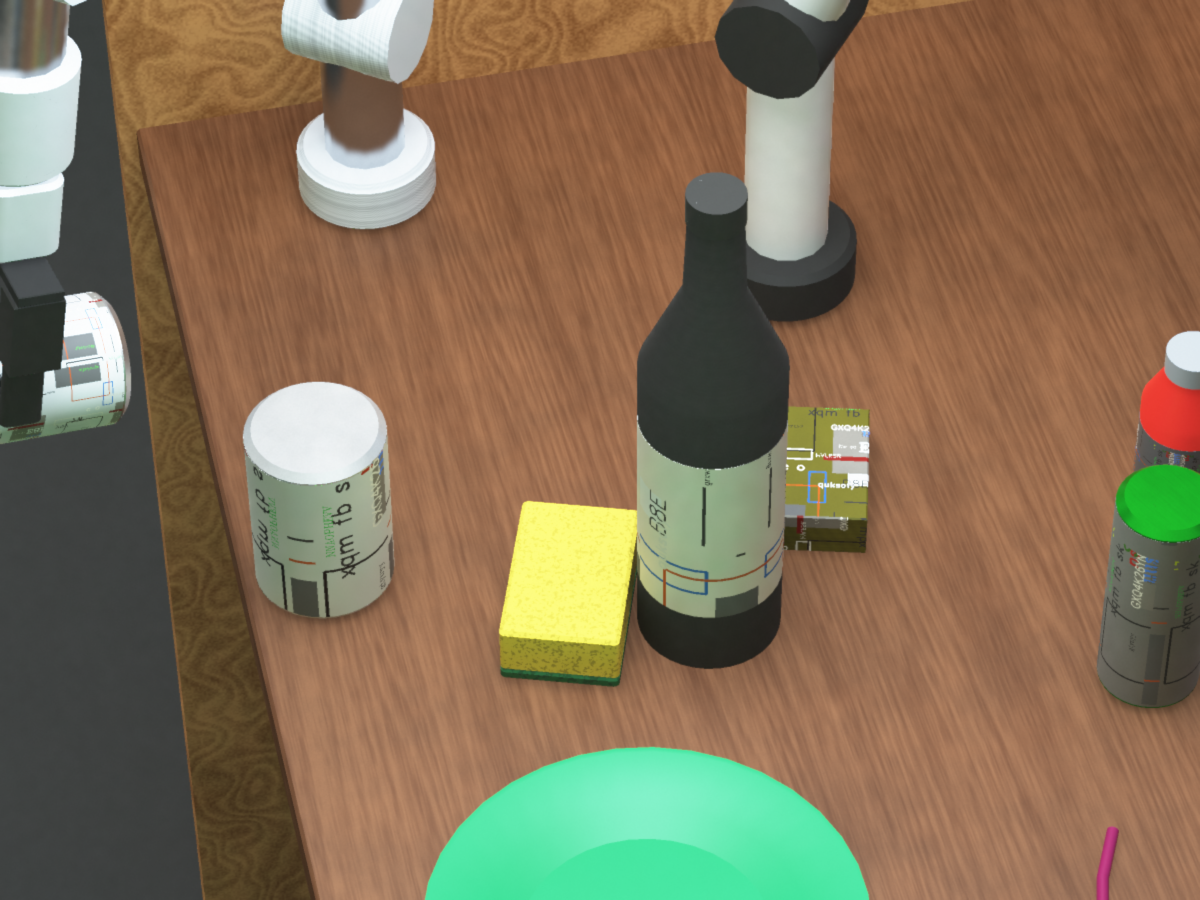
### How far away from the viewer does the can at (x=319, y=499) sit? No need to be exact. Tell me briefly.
The camera sees the can at (x=319, y=499) at a depth of 7 feet.

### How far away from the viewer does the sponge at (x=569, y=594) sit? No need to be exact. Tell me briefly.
Seen from the camera, the sponge at (x=569, y=594) lies at a depth of 8 feet.

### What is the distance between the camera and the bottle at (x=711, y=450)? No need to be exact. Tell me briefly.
The camera sees the bottle at (x=711, y=450) at a depth of 7 feet.

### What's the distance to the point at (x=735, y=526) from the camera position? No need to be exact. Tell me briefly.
From the lens, the point at (x=735, y=526) is about 7 feet away.

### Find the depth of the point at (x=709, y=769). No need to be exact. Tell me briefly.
The camera is separated from the point at (x=709, y=769) by 7 feet.

